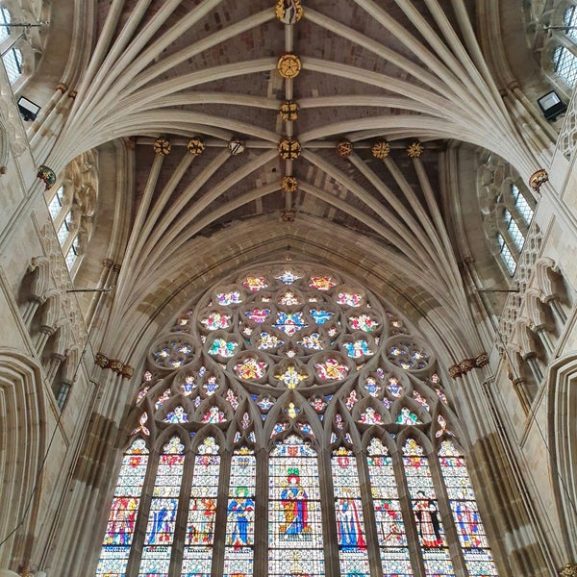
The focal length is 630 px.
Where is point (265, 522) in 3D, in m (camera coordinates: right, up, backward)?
(-0.37, -3.81, -10.30)

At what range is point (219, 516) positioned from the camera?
1037 cm

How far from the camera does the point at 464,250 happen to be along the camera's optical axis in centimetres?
1361

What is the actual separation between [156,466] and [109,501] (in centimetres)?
104

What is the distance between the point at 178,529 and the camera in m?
10.2

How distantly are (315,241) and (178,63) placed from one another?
5489mm

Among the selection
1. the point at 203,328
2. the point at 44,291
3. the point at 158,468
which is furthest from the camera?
the point at 203,328

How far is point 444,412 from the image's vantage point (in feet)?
39.4

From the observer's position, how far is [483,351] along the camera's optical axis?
470 inches

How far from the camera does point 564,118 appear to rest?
934cm

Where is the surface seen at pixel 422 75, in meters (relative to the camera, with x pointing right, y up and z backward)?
(2.51, 3.98, -11.86)

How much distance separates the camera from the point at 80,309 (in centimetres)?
1141

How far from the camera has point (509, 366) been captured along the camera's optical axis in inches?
420

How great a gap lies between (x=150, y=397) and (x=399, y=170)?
749 centimetres

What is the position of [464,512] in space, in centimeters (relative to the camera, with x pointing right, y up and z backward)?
(294, -372, -1056)

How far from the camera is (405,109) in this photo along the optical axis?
12742 mm

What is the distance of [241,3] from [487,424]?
906 cm

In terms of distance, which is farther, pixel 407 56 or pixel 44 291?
pixel 407 56

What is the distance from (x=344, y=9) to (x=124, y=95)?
460 centimetres

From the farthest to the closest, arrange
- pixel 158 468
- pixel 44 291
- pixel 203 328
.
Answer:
1. pixel 203 328
2. pixel 158 468
3. pixel 44 291

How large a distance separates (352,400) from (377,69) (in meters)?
6.63

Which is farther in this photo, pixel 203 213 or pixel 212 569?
pixel 203 213
